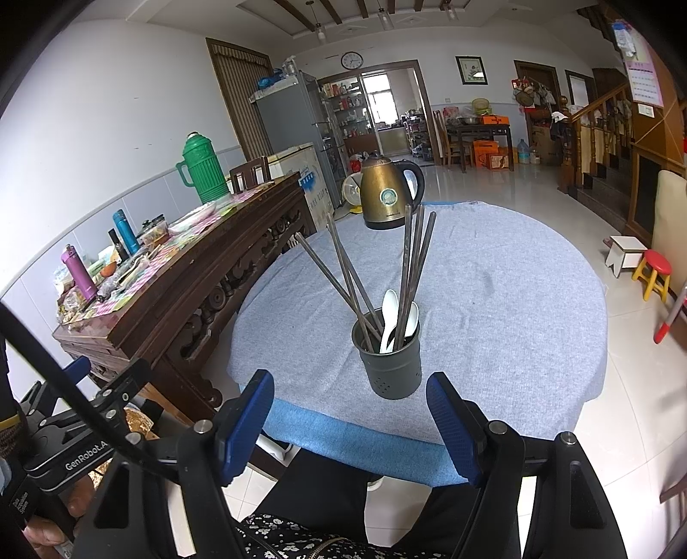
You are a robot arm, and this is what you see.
Quick check: how far is pixel (222, 141) from pixel (467, 225) (feet)? Answer in a sentence.
They're about 7.6 feet apart.
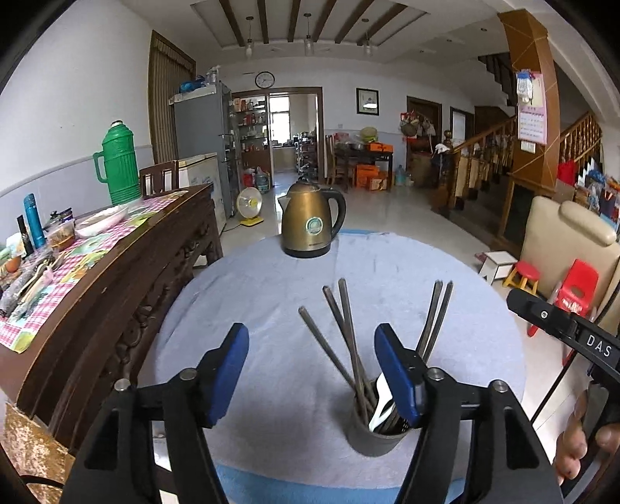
Quick check: how far is pixel (403, 187) from pixel (462, 355) (feet)? Answer in a sentence.
They're about 15.5 feet apart.
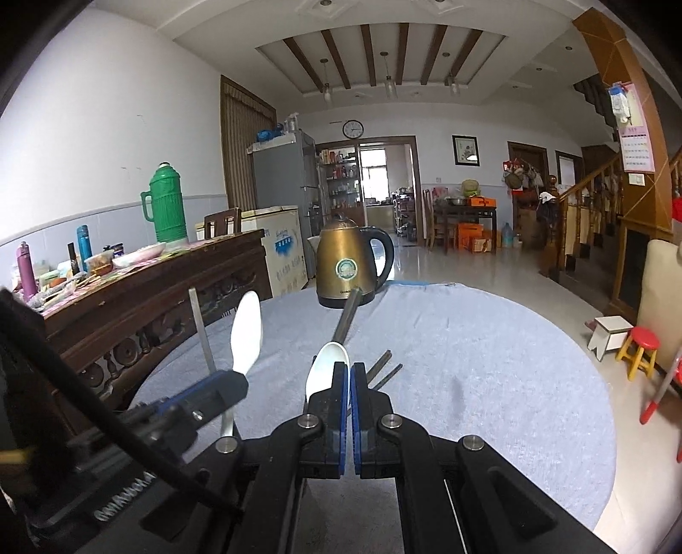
Quick check: how far is pixel (452, 352) from pixel (501, 138) (feet)? Answer in a sentence.
They're about 16.3 feet apart.
